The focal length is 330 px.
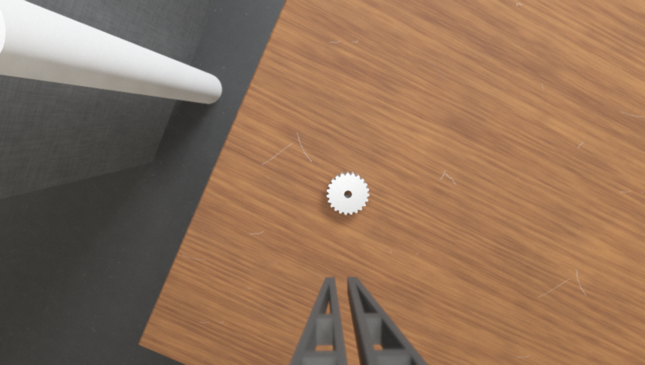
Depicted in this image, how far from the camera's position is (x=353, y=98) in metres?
0.360

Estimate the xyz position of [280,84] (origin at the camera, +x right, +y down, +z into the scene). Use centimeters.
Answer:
(-4.6, -10.7, 35.8)

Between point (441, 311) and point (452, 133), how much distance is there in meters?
0.217

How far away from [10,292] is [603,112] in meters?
1.689

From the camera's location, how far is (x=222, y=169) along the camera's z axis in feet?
1.237

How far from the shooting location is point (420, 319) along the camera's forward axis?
0.408m

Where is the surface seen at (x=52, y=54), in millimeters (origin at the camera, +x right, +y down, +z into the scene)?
(-327, -155, 398)

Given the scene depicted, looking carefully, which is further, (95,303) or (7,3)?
(95,303)

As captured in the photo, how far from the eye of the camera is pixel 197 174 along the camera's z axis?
3.518 ft

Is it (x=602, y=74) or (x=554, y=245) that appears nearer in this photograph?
(x=602, y=74)

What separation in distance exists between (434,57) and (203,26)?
2.795 ft

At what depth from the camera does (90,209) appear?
1.100 meters

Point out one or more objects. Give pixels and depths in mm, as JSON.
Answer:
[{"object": "gear", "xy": [349, 200], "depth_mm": 367}]

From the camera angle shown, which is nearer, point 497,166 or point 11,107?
point 497,166

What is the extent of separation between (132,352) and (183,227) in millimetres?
527

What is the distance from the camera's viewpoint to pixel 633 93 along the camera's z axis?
0.354m

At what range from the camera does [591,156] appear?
367 millimetres

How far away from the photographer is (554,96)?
35.6 cm
